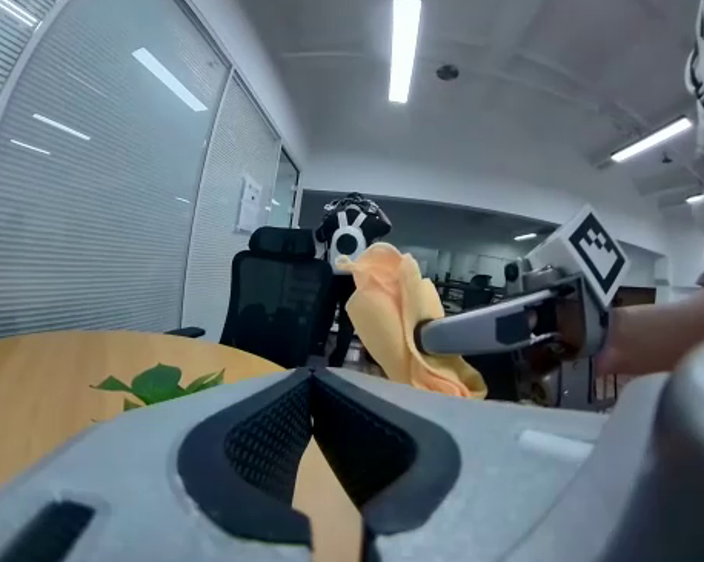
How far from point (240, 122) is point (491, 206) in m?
3.498

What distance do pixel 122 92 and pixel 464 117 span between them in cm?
375.0

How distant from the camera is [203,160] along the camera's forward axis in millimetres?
1163

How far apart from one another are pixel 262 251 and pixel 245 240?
3.076 ft

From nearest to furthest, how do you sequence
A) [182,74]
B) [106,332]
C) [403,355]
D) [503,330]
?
[503,330]
[403,355]
[106,332]
[182,74]

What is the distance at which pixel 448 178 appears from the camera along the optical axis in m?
3.208

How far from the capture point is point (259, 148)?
6.063ft

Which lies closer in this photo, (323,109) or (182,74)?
(182,74)

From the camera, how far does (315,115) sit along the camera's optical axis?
297.6 cm

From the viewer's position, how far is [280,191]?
2.718m

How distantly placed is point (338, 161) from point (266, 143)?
149.1cm

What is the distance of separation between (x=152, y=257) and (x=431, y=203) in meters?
3.441

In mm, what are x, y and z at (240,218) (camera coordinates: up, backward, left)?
(523, -1763, 935)

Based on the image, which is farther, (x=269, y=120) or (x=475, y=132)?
(x=475, y=132)

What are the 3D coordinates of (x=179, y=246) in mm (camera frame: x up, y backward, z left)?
(188, -1119, 1008)

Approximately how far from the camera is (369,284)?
0.658ft

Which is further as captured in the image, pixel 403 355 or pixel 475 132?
pixel 475 132

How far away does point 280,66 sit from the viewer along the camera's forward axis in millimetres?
1820

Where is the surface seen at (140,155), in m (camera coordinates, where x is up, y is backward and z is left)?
(0.575, -0.711, 0.968)

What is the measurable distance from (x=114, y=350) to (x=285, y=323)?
700mm

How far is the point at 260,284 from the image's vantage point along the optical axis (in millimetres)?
1101

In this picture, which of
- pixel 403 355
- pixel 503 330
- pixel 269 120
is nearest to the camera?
pixel 503 330

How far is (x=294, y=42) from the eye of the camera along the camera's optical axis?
1640mm
